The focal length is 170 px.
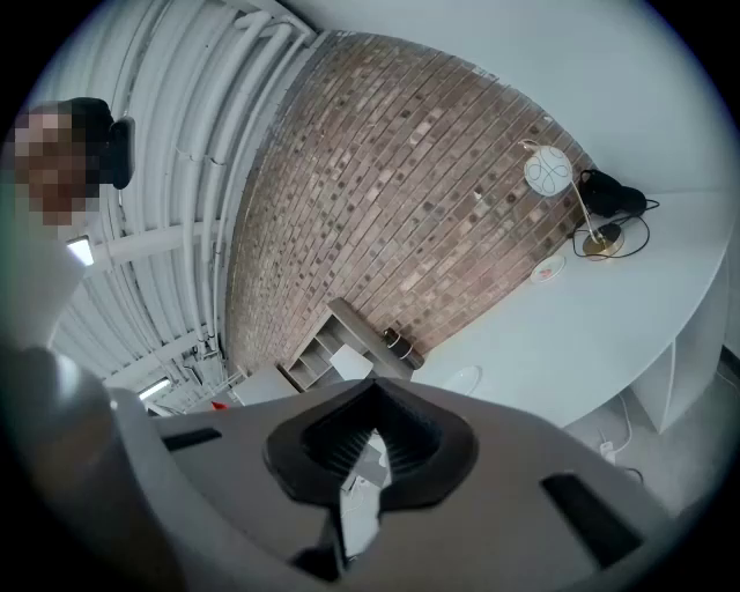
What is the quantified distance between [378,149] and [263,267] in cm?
116.3

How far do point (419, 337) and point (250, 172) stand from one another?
5.438ft

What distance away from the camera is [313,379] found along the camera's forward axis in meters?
1.276

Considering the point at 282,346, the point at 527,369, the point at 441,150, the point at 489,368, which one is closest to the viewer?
the point at 527,369

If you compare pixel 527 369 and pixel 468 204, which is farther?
pixel 468 204

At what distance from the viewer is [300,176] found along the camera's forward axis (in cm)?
86.2

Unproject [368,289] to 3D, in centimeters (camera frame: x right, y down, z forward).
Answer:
(-3.7, -1.5, 91.8)

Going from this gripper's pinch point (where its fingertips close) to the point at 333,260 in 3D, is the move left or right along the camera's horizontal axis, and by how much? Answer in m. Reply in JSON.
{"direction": "left", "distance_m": 0.224}

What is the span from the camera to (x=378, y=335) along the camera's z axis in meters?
0.977

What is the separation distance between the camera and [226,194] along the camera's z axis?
3.334ft

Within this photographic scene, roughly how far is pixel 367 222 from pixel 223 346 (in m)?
3.498

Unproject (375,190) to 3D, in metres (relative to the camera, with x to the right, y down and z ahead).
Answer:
(-0.001, -0.468, 0.736)

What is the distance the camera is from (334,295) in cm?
102.4

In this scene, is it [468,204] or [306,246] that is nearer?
[468,204]

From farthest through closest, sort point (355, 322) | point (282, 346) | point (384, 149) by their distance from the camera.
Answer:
1. point (282, 346)
2. point (355, 322)
3. point (384, 149)

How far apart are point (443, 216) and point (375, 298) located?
1.685ft

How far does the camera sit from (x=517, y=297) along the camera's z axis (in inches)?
22.47

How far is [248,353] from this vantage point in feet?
6.532

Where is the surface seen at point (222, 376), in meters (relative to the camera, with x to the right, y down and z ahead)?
(-3.374, 1.858, 2.924)

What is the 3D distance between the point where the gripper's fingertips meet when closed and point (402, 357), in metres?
0.773

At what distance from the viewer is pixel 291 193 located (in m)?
0.921

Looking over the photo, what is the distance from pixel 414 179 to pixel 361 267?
0.482 metres

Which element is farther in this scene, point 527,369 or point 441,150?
point 441,150

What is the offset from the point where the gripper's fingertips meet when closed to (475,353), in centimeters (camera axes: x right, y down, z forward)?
(36.4, 16.4, 44.9)

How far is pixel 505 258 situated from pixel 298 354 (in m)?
1.321

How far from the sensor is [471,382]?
45.0cm

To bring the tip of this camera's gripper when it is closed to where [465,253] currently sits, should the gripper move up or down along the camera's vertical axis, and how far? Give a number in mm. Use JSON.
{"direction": "up", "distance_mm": 214}
